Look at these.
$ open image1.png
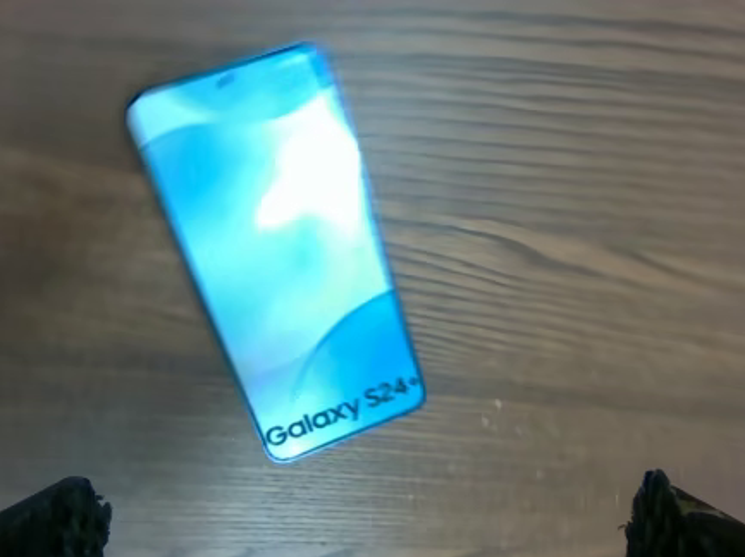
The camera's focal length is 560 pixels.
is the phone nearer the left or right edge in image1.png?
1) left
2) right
1
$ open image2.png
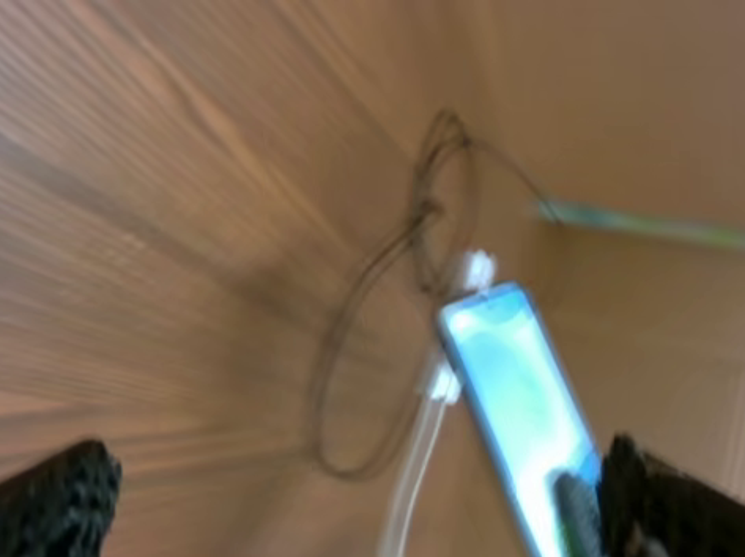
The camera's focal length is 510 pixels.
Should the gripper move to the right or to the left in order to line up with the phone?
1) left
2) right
2
